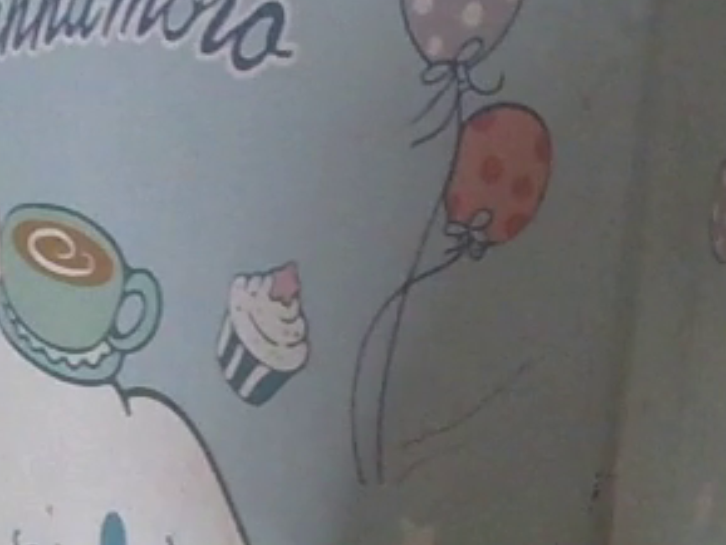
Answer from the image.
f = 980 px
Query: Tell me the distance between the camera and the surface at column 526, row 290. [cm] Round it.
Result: 9
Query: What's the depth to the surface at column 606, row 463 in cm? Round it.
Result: 8
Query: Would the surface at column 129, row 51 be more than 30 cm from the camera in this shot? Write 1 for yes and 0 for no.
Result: 0
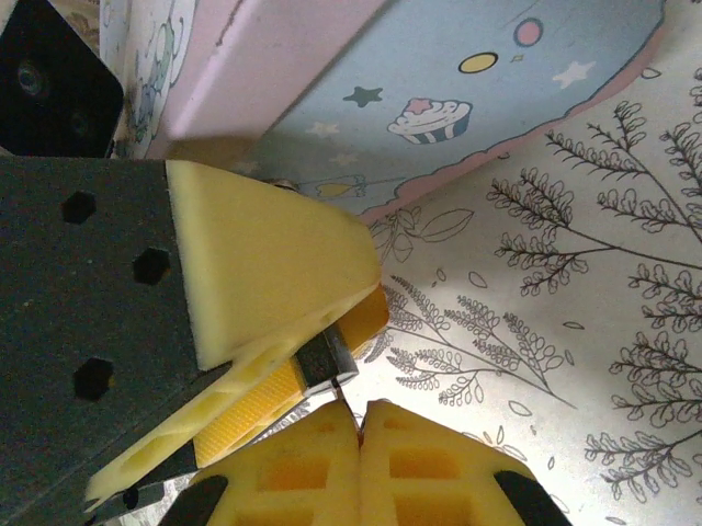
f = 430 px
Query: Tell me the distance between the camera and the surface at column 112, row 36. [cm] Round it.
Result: 16
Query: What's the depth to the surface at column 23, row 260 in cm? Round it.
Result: 7
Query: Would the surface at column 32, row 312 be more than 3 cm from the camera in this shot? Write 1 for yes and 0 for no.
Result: 1
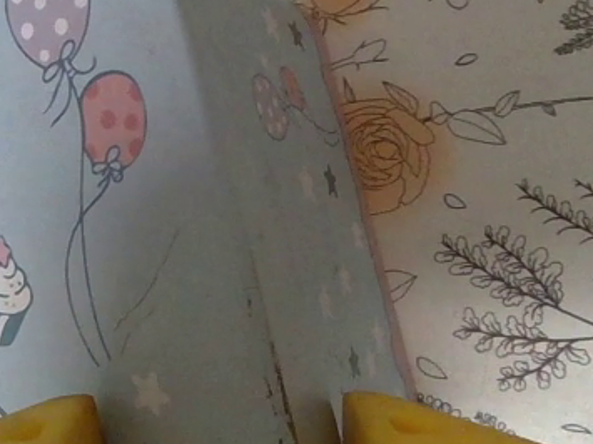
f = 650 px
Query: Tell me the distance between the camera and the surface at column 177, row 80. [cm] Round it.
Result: 8
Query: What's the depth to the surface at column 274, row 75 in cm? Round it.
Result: 11
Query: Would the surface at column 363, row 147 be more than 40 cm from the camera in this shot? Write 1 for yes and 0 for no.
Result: 0
